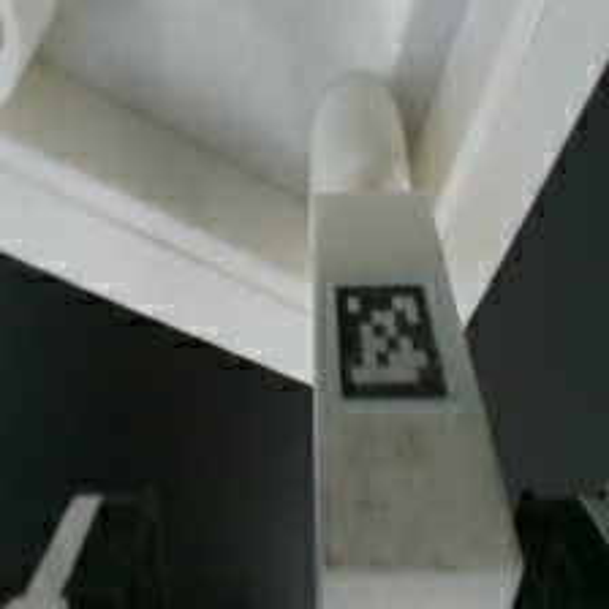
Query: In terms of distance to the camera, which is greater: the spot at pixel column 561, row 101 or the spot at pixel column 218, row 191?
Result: the spot at pixel column 218, row 191
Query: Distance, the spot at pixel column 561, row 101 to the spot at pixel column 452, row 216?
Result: 3.3 cm
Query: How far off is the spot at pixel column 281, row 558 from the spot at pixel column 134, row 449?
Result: 10.1 cm
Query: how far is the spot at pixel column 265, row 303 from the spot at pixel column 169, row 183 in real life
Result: 3.8 cm
